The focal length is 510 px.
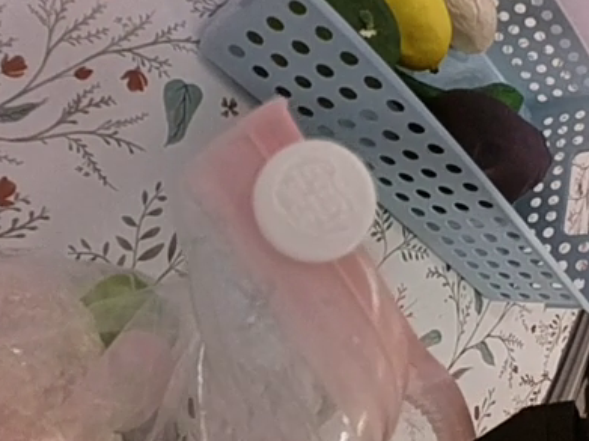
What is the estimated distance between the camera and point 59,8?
0.20 metres

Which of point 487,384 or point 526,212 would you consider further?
point 526,212

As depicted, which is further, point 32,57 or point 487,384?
point 487,384

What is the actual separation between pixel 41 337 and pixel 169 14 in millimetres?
160

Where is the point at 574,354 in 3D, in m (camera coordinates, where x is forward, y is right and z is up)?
(0.439, 0.273, -0.130)

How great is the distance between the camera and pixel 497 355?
35.3cm

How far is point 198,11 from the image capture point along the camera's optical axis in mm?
244

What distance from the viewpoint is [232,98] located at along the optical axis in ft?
0.82

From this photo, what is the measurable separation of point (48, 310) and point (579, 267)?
320mm

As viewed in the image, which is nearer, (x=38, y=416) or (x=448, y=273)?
(x=38, y=416)

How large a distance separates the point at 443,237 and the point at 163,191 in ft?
0.54

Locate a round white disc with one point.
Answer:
[314, 200]

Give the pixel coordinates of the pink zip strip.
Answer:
[303,295]

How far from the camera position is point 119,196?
20.9 centimetres

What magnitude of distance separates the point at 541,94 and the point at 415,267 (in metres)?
0.22

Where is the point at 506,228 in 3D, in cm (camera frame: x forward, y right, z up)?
(25.3, 11.1, -0.3)

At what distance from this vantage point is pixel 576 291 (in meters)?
0.28

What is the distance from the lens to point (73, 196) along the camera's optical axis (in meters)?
0.20

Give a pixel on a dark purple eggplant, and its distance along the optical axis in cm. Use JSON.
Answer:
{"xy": [491, 137], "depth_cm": 27.1}

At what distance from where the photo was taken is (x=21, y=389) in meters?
0.16
